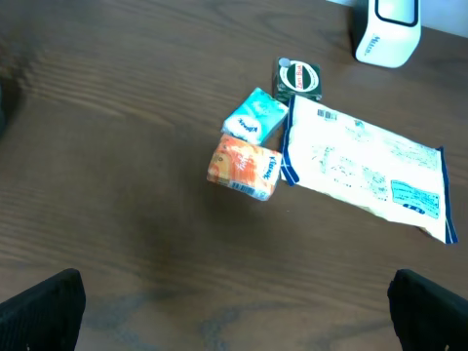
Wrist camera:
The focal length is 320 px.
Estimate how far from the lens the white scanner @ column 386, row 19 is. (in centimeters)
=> about 46.5 cm
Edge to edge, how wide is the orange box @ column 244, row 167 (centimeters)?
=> about 7.4 cm
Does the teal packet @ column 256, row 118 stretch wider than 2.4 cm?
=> yes
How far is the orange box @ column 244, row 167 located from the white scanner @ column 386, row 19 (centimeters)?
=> about 33.2 cm
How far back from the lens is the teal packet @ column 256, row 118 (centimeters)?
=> about 37.3 cm
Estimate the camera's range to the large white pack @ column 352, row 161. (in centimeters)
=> about 36.1 cm
